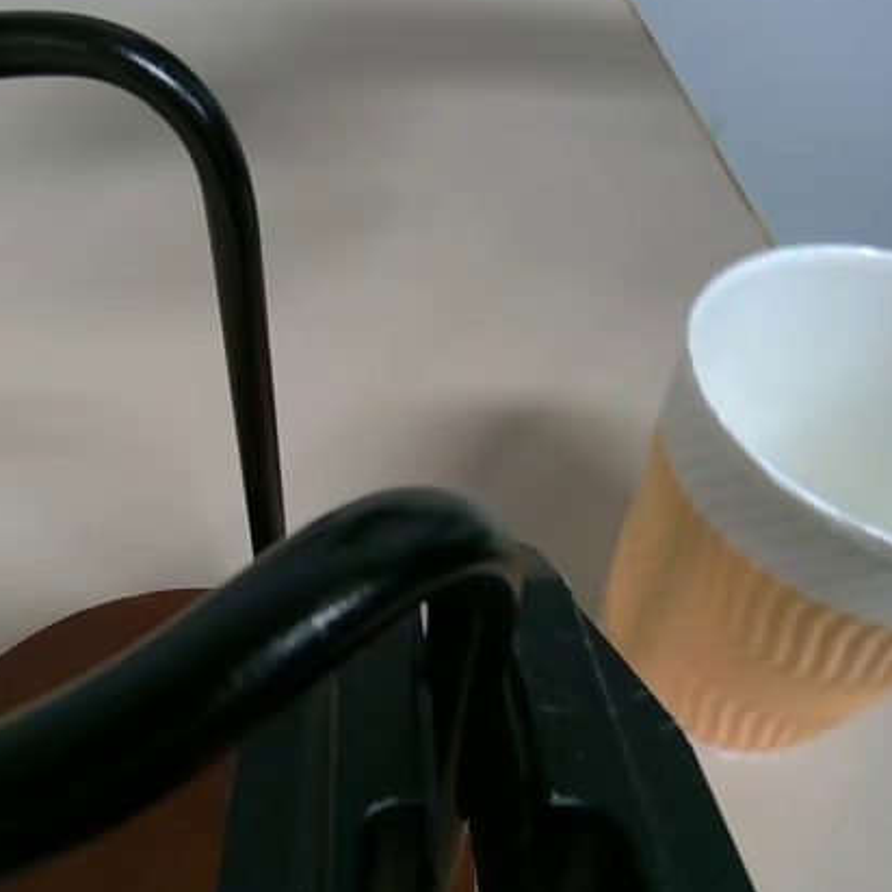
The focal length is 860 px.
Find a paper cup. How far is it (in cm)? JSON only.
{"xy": [821, 542], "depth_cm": 12.6}
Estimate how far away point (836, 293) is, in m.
0.158
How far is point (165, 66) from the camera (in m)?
0.080
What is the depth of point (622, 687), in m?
0.070
